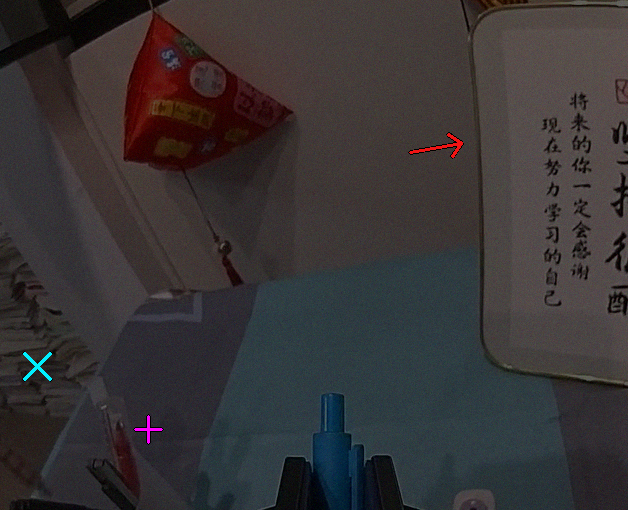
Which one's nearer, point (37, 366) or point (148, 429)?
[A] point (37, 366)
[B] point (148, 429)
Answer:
B
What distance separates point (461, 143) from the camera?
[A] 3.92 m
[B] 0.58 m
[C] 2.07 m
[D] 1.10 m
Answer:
B
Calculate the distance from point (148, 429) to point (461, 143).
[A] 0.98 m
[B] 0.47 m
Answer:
B
